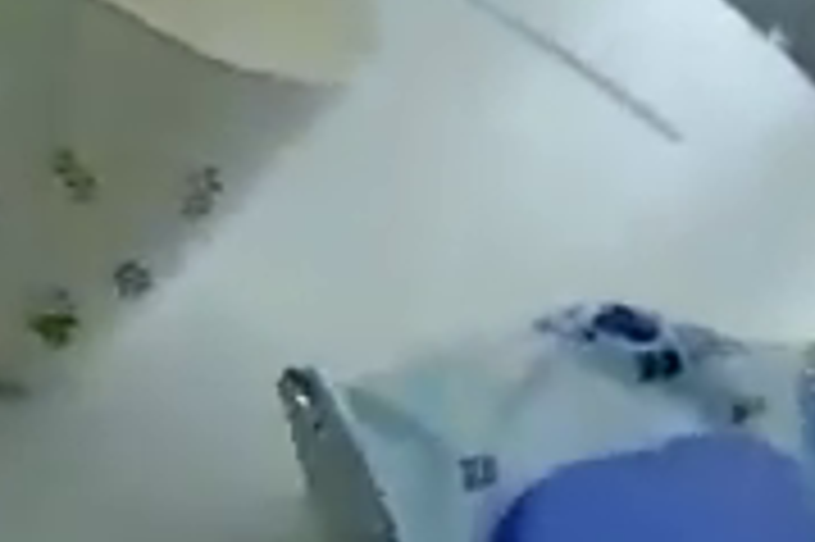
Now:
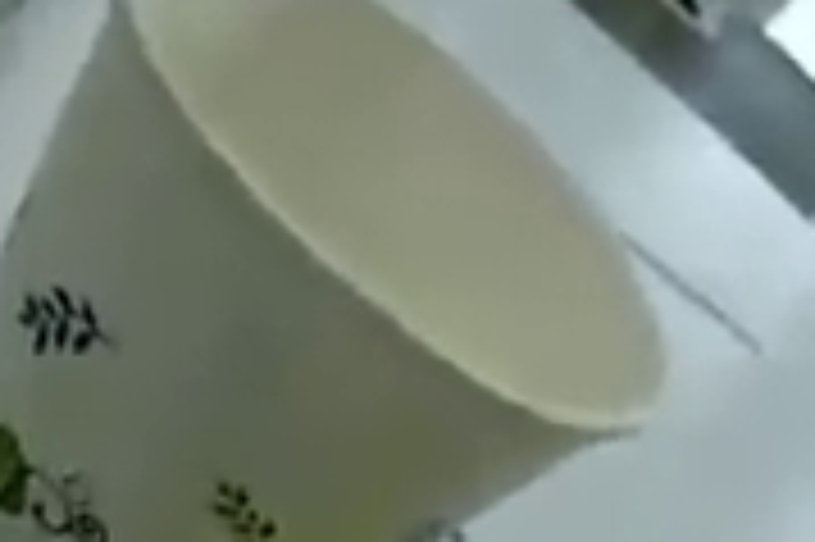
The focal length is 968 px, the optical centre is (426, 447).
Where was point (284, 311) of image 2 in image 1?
[76, 23]
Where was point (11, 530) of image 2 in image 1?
out of view
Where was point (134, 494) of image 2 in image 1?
[6, 173]
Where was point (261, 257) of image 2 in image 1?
out of view
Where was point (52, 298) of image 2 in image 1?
out of view
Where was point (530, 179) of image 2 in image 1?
out of view
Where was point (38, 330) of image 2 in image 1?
out of view
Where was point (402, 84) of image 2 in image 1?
out of view
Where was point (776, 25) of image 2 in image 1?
out of view
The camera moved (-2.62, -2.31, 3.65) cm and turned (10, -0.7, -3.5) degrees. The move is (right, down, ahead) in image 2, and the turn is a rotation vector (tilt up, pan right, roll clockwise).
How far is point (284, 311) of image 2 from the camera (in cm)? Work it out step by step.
In image 1: (76, 23)
Lens distortion: too large to triangulate
Depth: about 6.9 cm
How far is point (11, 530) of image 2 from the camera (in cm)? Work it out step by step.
In image 1: out of view, so can't triangulate
Depth: about 9.5 cm
